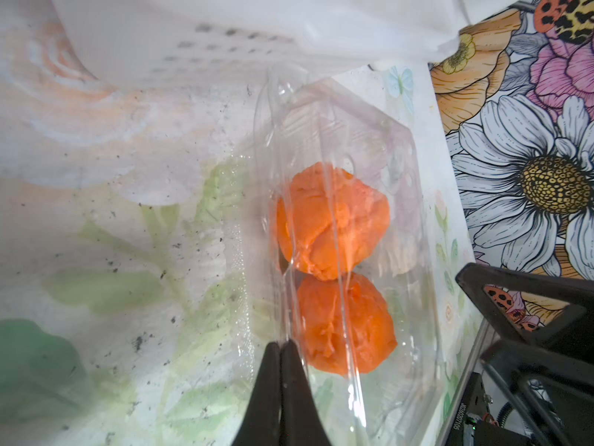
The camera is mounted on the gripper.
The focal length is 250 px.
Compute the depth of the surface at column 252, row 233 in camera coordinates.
The depth is 0.160 m.
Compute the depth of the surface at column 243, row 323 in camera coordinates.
The depth is 0.149 m.
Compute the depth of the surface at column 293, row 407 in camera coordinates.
The depth is 0.066 m.
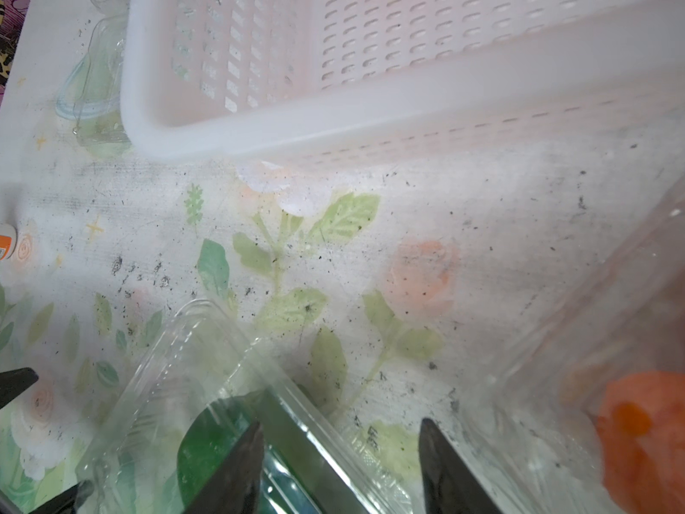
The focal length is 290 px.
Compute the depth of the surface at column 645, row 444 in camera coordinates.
The depth is 0.097 m.
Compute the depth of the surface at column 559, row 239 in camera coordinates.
The depth is 0.150 m.
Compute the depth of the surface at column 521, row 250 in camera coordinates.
The depth is 0.156 m.
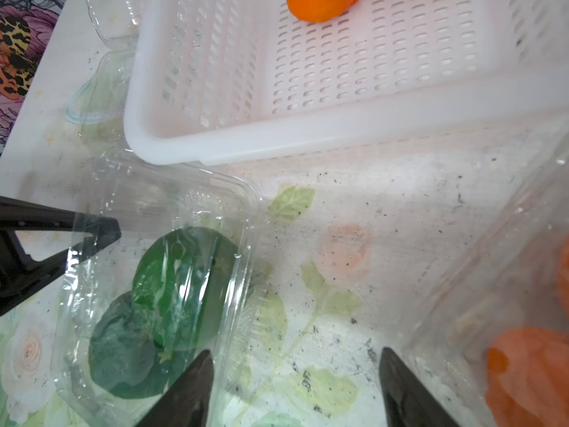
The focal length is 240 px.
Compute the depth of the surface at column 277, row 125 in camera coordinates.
The depth is 0.114 m.
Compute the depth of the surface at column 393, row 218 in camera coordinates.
The depth is 0.176 m.
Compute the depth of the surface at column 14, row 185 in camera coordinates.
The depth is 0.410 m.
